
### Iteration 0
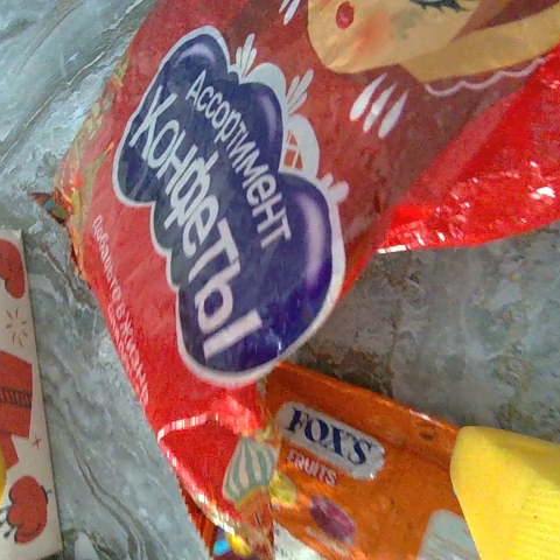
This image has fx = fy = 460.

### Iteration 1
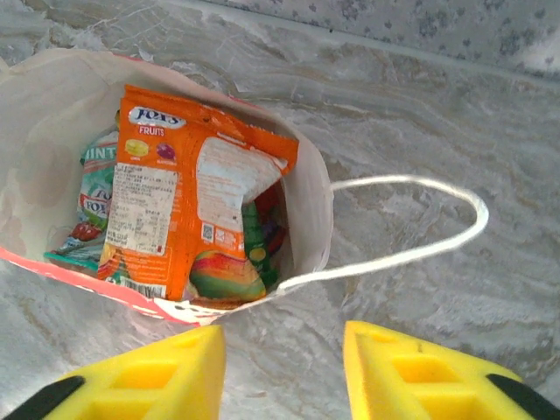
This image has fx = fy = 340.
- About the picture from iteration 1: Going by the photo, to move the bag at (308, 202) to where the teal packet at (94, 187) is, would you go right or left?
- Left.
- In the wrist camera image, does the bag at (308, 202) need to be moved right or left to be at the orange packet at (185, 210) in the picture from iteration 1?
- Left.
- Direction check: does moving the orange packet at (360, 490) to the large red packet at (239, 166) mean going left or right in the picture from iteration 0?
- Left.
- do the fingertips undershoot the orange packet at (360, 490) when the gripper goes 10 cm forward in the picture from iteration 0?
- No.
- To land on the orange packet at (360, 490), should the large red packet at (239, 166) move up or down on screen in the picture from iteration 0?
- Down.
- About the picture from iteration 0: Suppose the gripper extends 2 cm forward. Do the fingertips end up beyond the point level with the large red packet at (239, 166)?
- No.
